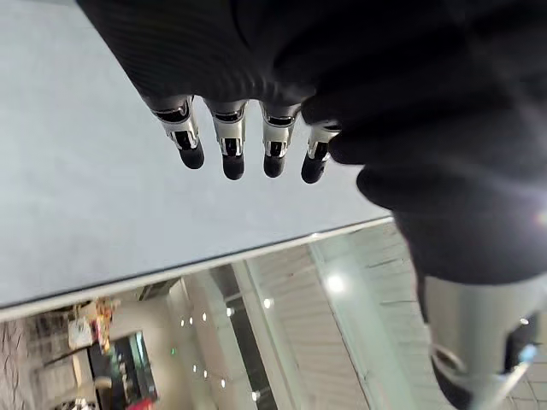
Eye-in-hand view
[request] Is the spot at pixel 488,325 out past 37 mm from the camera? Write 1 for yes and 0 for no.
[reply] 1
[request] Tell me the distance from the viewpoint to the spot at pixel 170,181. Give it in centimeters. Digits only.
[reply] 47.8
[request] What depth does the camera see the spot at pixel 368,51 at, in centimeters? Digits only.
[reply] 5.4
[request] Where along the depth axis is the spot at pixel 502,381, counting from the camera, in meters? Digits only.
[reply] 0.101
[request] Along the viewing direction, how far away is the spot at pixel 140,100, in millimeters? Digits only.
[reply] 514
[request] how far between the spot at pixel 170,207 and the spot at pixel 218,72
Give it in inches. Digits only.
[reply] 16.5
